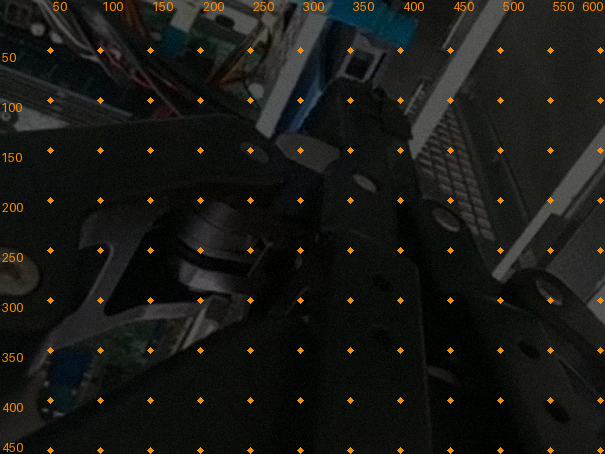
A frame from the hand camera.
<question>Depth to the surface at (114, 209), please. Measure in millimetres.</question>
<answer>Depth: 90 mm.</answer>
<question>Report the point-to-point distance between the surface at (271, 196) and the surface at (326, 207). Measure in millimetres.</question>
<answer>That's roughly 9 mm.</answer>
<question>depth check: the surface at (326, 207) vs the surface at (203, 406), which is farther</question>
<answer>The surface at (326, 207) is the more distant one.</answer>
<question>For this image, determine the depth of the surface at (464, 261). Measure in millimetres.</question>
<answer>I'd say 118 mm.</answer>
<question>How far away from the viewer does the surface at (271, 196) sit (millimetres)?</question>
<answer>Somewhere near 113 mm.</answer>
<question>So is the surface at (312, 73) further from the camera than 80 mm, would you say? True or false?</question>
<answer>True</answer>
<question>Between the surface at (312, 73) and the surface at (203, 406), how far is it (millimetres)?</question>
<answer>140 mm or so.</answer>
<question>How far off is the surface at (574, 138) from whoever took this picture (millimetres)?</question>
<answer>Approximately 246 mm.</answer>
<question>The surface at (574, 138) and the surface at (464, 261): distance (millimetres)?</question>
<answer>Looks like 148 mm.</answer>
